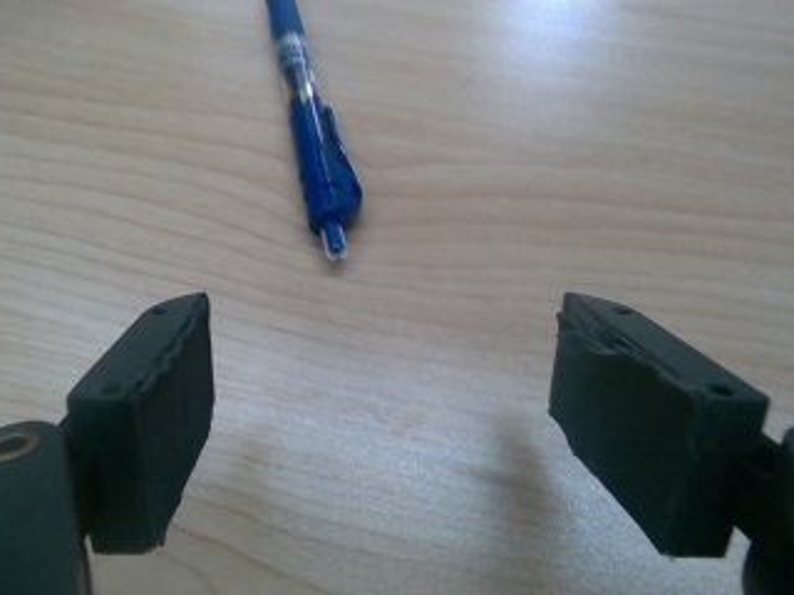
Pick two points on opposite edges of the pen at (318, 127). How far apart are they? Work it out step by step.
Actual size ≈ 1.3 cm
Edge pixels: (292, 133), (336, 124)
Size in pixels = √((336 - 292)² + (133 - 124)²) = 45 px
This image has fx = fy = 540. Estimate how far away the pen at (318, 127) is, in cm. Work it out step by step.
Depth = focal length · actual size / size in pixels = 540 · 1.3 / 45 = 15.6 cm
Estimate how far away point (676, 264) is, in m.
0.140
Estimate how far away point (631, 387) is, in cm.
7.5
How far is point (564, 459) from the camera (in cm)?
11.5
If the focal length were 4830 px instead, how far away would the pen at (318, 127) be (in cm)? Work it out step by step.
Depth = focal length · actual size / size in pixels = 4830 · 1.3 / 45 = 139.5 cm
